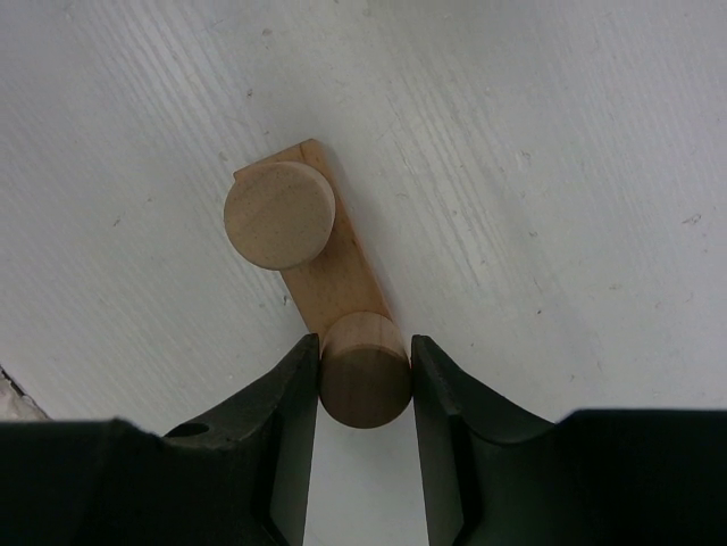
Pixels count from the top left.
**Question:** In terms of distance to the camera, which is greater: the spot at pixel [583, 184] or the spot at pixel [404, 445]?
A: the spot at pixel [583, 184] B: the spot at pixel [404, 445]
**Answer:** B: the spot at pixel [404, 445]

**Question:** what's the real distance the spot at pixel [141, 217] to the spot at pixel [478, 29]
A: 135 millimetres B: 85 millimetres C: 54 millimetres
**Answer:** A: 135 millimetres

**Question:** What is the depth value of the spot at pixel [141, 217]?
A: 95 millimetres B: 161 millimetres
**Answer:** B: 161 millimetres

